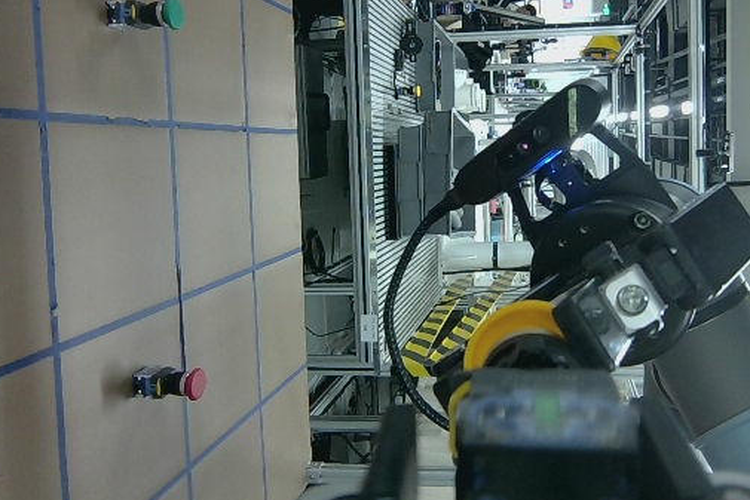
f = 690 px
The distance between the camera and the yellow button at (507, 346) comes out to 0.23 m.
